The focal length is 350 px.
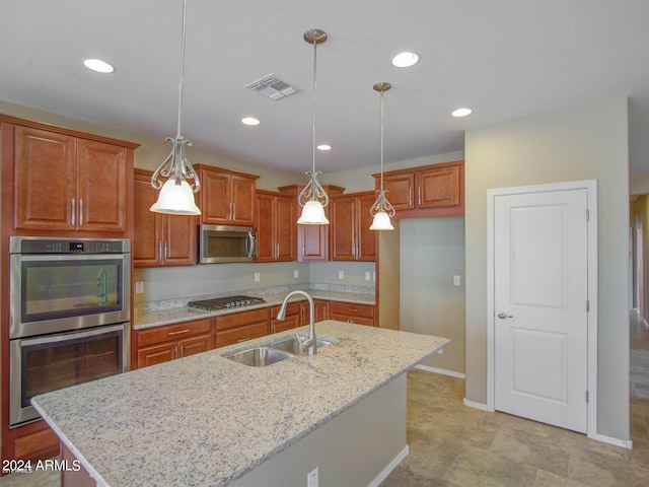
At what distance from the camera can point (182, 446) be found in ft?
3.65

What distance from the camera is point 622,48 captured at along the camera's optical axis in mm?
1985

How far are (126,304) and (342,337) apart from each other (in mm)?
1821

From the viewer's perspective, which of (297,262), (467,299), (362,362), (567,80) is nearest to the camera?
(362,362)

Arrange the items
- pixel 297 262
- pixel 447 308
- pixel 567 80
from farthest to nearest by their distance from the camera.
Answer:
1. pixel 297 262
2. pixel 447 308
3. pixel 567 80

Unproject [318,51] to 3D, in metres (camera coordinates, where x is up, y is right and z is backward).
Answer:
(1.12, -0.03, -2.02)

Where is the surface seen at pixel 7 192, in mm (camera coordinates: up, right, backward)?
(346, -2138, -2330)

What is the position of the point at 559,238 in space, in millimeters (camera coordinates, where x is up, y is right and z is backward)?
(38, 1980, -2912)

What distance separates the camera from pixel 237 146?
12.8 ft

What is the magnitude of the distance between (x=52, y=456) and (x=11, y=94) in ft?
8.83

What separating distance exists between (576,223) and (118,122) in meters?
4.06

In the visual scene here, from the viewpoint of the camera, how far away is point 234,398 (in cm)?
147

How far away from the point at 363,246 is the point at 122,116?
298 centimetres

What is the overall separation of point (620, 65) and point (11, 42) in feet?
11.8

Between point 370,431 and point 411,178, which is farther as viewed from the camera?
point 411,178

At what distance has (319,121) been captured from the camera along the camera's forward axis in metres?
3.15

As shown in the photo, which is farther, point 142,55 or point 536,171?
point 536,171

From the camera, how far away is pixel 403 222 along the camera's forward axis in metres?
4.59

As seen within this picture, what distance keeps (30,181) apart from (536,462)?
4.14m

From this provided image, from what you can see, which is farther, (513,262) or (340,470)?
(513,262)

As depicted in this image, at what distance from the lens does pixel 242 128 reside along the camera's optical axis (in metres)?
3.30

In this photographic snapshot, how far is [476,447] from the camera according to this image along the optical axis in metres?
2.68

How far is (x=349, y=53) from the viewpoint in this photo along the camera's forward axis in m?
2.03
